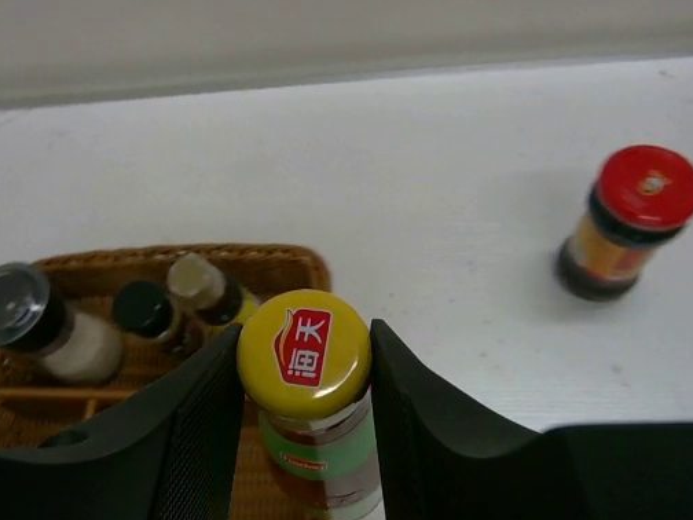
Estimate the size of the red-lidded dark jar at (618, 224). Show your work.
Real size ≈ 13.8 cm
Edges: (566, 288), (678, 154)
Apparent size = √((678 - 566)² + (288 - 154)²) = 175 px
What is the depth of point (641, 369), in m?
0.432
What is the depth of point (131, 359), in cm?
48.6
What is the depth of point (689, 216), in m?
0.345
